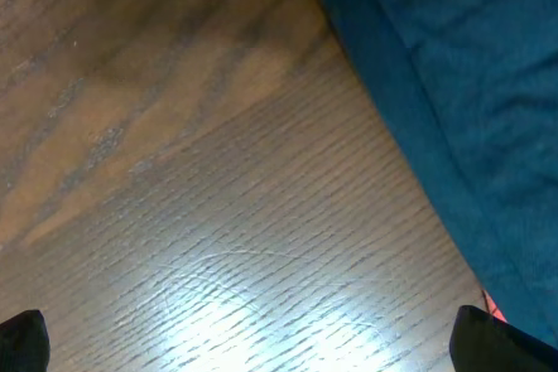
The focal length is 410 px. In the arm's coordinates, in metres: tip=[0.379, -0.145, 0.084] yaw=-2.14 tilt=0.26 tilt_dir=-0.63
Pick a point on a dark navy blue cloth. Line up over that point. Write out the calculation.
Dark navy blue cloth: at (500, 53)
Where the gripper would land: (243, 235)
Gap right in the picture ≈ 0.101 m
Gap up in the picture ≈ 0.079 m
Picture right, in the arm's axes = (cos(yaw), sin(yaw)) = (cos(-2.14), sin(-2.14)) = (-0.539, -0.842)
Picture up, in the arm's axes = (-sin(yaw), cos(yaw)) = (0.842, -0.539)
Move = gap right × picture right + gap up × picture up = 0.101 × (-0.539, -0.842) + 0.079 × (0.842, -0.539) = (0.012, -0.128) m
New position = tip + move = (0.379, -0.145) + (0.012, -0.128) = (0.391, -0.273) m
Length of the move = √(0.012² + (-0.128)²) = 0.129 m
Lined up already (within 0.02 m)? 0.129 ≥ 0.02, so no
